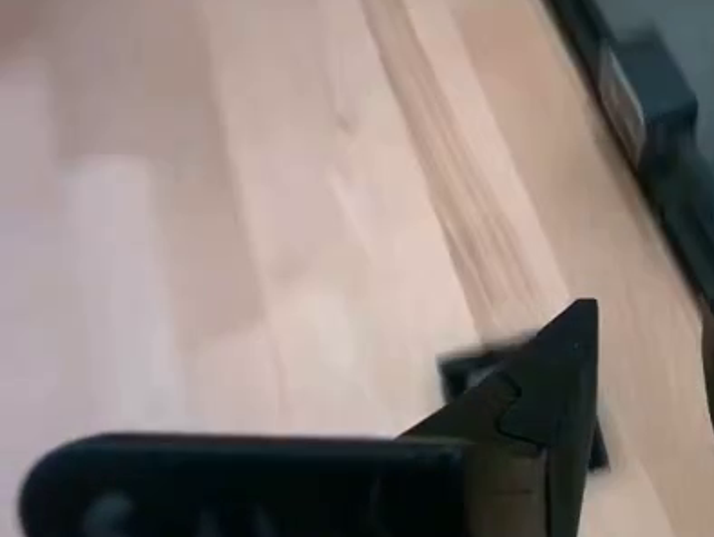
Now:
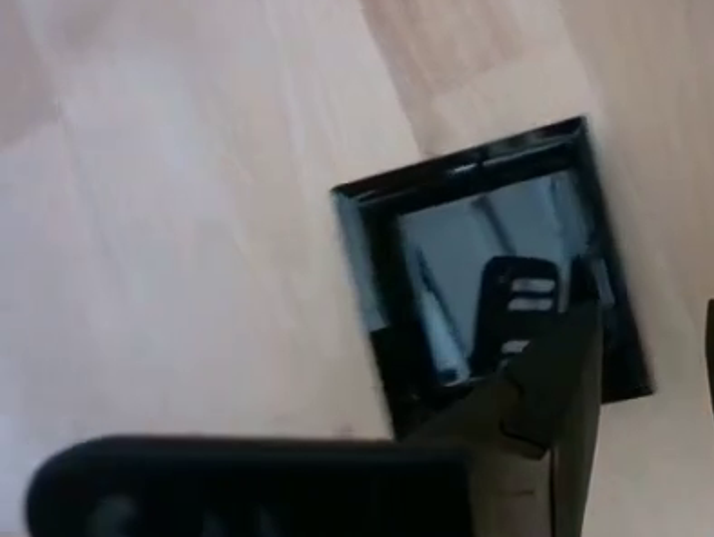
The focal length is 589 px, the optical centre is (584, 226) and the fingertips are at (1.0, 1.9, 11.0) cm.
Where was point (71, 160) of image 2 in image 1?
[268, 346]
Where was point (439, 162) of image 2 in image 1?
[489, 344]
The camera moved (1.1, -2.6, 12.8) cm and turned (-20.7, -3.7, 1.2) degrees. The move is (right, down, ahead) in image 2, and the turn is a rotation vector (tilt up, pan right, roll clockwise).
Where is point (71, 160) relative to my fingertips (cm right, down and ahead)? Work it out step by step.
Same point in image 1: (268, 346)
Lens distortion: small
Corrected for the turn = (268, 346) rotated by (20.7, 3.7, -1.2) degrees = (318, 136)
Shift in x = 318 - 71 = 247 px
Pixels from centre = 318 - 584 = -266 px
Depth = (focal length × move right - pixels from centre × move ahead) / shift = (589 × 1.1 - (-266) × 12.8) / 247 = (647.9 - (-3404.8)) / 247 = 4052.7 / 247 = 16.4 cm
Right of the camera ≈ -14.5 cm
Down from the camera ≈ -1.9 cm
Offset = (right, down, depth) - fingertips = (-14.5, -1.9, 16.4) - (1.0, 1.9, 11.0) = (-15.5, -3.8, 5.4) cm
Between the fingers? no
